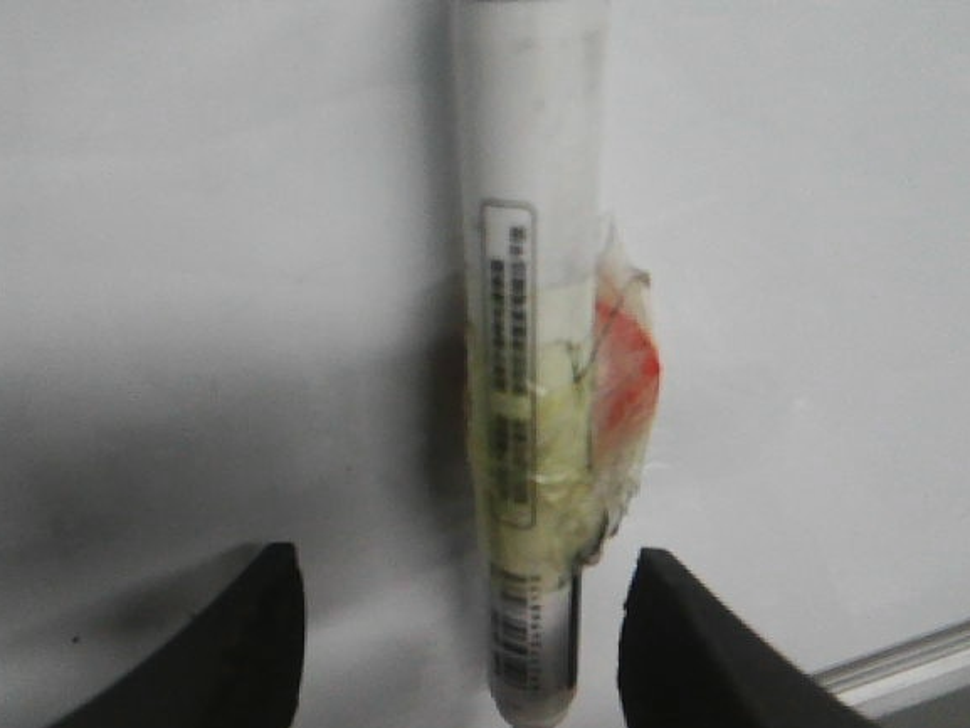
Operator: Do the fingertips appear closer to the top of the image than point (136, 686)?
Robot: yes
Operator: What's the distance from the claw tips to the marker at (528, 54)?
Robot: 7.4 centimetres
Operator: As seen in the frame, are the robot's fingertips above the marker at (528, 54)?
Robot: no
